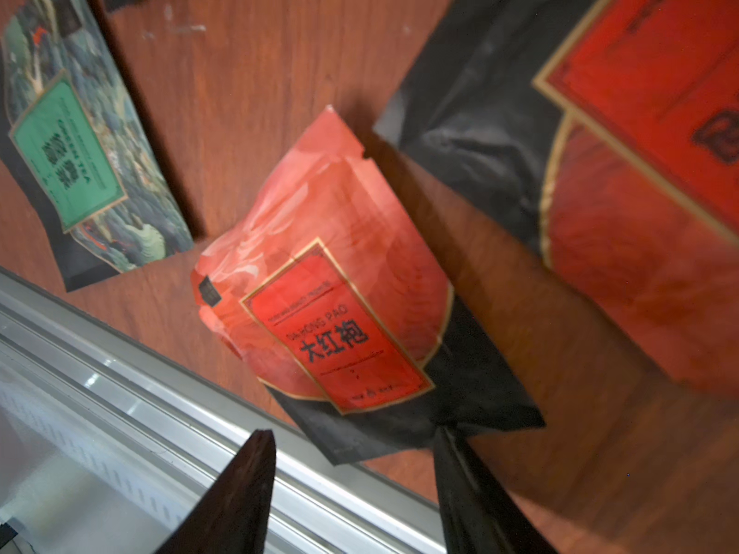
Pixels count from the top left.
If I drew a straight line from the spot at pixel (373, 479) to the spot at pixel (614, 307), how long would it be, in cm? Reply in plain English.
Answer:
Looks like 9.4cm.
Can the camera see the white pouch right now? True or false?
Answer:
False
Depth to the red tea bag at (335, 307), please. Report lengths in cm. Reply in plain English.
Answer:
It's 8.2cm away.
